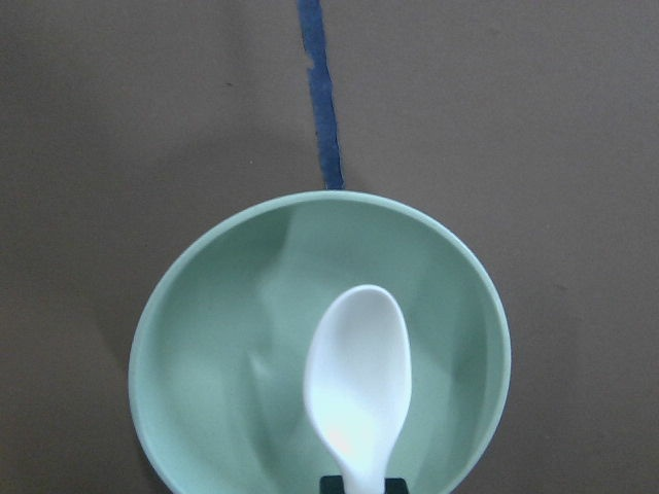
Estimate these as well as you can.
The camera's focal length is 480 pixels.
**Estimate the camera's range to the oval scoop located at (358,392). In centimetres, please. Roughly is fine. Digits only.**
15

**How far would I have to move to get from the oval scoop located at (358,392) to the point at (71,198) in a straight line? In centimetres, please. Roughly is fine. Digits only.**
14

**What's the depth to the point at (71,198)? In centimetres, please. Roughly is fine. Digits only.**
20

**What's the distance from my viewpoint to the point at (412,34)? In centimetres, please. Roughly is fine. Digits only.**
20

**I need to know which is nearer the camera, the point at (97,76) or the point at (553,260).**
point at (97,76)

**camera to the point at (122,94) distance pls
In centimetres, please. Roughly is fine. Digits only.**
19

